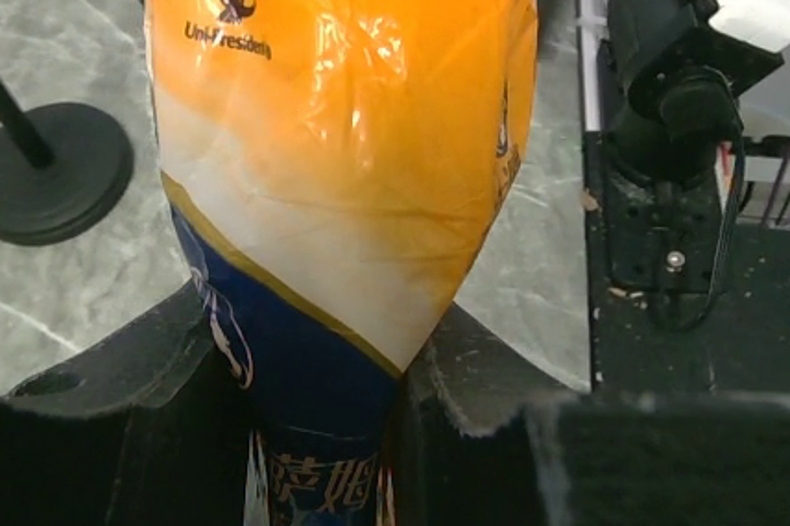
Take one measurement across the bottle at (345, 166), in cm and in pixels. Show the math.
Real size ≈ 4.5 cm
Endpoints: (161, 166), (519, 166)
Size in pixels = 519 - 161 = 358 px
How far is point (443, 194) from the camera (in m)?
0.081
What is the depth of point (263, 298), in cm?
8.7
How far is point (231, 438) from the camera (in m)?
0.108
